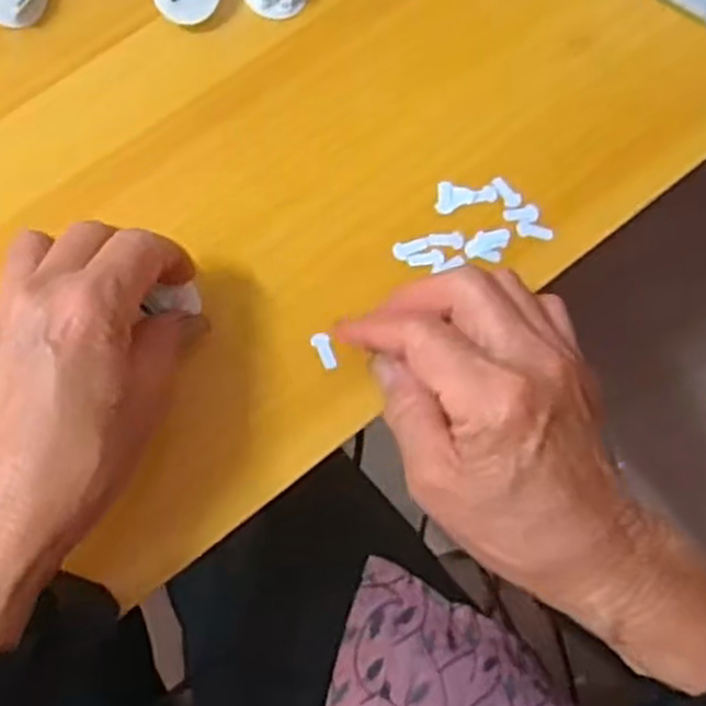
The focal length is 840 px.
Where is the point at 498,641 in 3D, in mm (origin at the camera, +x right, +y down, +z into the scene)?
(74, 156, 485)

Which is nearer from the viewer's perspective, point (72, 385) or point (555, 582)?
point (72, 385)

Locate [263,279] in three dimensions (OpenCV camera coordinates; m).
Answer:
(-0.042, -0.034, 0.381)

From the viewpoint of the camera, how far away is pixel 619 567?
0.318m

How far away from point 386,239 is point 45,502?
0.207m

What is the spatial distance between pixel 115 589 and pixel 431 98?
27.4 centimetres

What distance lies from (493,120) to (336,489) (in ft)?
0.693

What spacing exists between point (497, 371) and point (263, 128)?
0.570 ft

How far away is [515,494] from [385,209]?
0.506 ft

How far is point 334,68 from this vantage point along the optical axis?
420 millimetres

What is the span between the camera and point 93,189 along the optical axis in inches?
15.15

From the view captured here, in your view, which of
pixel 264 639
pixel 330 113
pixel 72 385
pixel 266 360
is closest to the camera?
pixel 72 385

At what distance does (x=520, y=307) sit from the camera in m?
0.349

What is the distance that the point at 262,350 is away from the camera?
0.377 metres

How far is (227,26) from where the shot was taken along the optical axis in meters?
0.415

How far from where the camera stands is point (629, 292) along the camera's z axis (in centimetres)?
98.0

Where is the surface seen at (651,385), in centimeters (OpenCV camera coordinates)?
(30.6, 3.3, 97.5)

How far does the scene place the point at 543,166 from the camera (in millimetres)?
427

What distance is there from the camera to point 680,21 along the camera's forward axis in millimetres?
460

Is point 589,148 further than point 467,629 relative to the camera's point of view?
No

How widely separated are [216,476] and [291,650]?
14.4 centimetres

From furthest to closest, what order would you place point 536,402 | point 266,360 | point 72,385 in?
point 266,360
point 536,402
point 72,385

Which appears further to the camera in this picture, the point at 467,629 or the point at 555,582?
the point at 467,629
